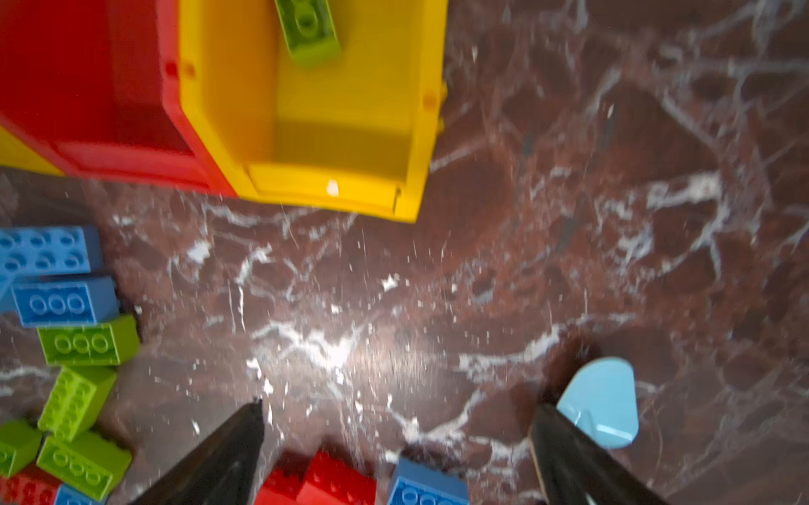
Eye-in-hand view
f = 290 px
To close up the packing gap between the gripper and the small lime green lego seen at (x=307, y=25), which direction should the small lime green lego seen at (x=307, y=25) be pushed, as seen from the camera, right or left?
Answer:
Right.
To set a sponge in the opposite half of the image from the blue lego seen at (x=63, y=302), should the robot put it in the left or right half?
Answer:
Right.
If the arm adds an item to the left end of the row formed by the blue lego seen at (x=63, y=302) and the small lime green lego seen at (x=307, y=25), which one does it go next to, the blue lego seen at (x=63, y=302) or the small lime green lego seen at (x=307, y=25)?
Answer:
The blue lego.
